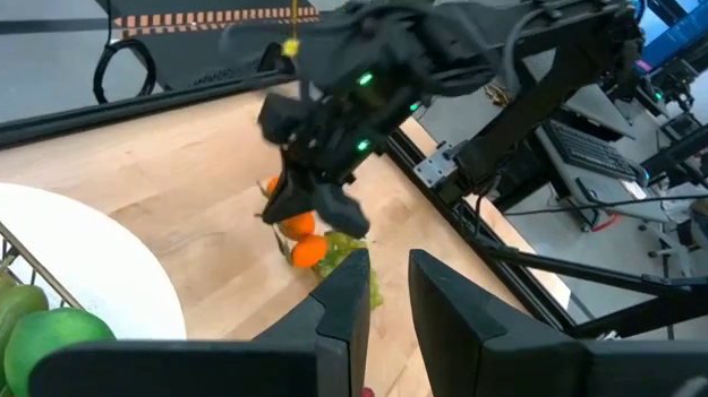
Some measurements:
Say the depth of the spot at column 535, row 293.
About 73 cm
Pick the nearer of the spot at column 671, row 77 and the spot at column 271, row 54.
The spot at column 271, row 54
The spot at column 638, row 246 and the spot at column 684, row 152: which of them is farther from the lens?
The spot at column 638, row 246
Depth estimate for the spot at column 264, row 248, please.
About 49 cm
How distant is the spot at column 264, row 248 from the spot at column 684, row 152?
About 351 cm
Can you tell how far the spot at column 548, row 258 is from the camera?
About 66 cm
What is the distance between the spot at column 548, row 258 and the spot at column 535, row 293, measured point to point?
About 11 cm
